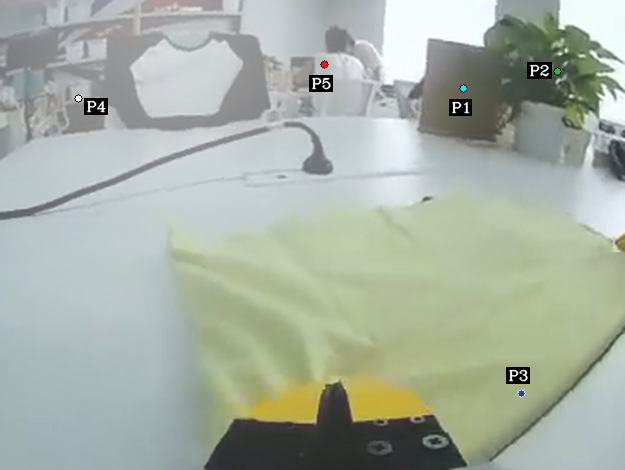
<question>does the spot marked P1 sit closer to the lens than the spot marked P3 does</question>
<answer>no</answer>
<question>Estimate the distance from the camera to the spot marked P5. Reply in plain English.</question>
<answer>About 2545 mm.</answer>
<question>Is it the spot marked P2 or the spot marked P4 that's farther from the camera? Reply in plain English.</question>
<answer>Looks like the spot marked P4.</answer>
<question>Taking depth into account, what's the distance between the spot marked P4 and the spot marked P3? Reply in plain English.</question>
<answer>It's about 5308 mm.</answer>
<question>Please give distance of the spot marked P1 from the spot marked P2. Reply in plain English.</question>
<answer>About 259 mm.</answer>
